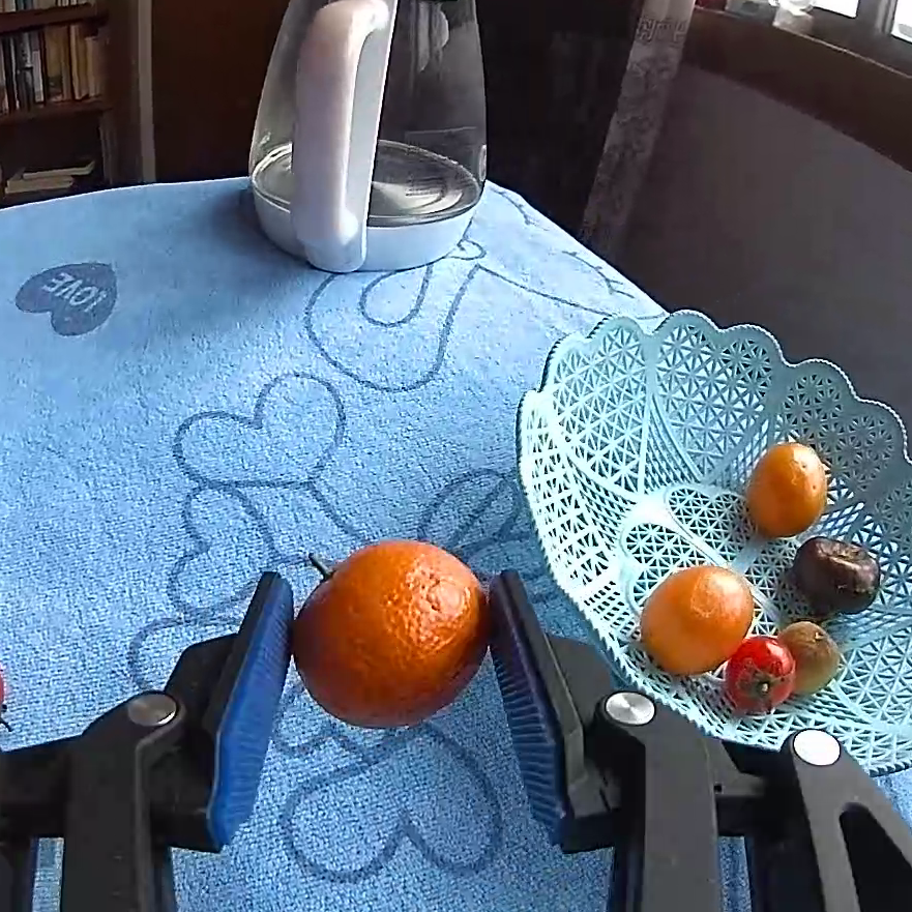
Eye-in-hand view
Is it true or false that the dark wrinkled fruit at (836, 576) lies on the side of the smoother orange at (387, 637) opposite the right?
False
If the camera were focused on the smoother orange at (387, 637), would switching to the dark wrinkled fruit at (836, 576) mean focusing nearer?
No
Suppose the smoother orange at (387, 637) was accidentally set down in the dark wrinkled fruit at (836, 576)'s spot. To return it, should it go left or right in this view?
Left
